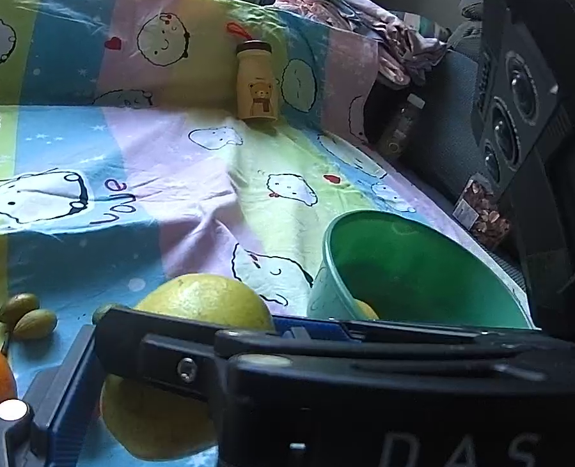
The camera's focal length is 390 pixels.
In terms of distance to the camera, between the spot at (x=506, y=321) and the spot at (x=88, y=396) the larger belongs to the spot at (x=506, y=321).
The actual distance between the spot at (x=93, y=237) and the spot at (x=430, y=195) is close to 70 centimetres.
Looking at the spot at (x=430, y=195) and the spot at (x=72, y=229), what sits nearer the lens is the spot at (x=72, y=229).
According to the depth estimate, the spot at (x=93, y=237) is 26 centimetres from the camera.
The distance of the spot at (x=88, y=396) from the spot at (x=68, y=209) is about 26 centimetres.
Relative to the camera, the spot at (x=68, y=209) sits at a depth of 29 centimetres.
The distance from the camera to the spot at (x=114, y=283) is 26 centimetres.
